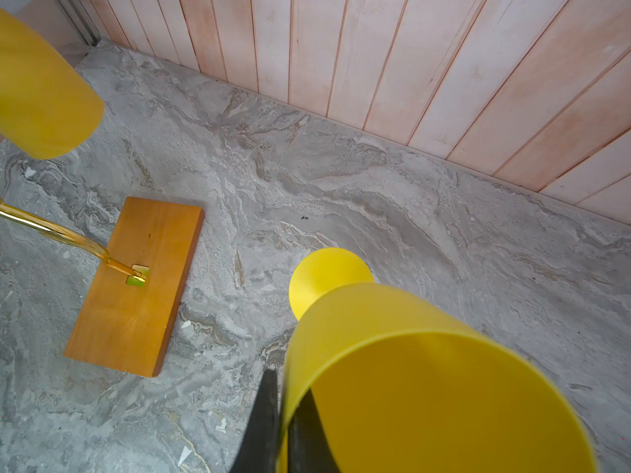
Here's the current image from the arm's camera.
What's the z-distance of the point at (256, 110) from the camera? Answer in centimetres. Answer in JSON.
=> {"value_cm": 46.6}
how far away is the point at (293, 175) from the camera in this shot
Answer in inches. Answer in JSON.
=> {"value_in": 16.7}
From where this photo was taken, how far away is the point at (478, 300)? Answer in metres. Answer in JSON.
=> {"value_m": 0.378}
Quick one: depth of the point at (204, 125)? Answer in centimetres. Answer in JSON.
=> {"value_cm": 44.8}
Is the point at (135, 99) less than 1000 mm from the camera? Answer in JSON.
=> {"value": true}
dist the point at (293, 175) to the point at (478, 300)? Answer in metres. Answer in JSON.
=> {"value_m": 0.301}
